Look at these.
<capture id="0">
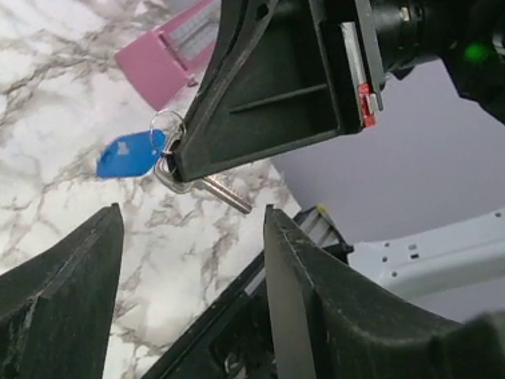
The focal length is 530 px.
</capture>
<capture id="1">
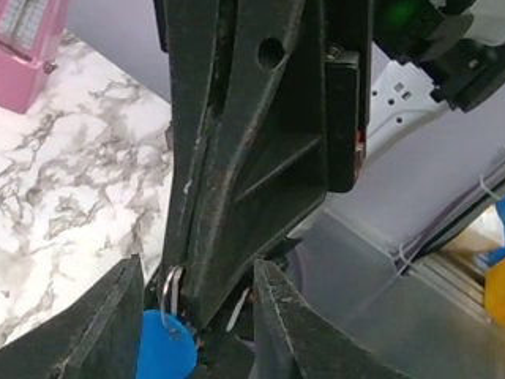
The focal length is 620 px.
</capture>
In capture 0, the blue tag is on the left.
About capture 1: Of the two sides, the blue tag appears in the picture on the left.
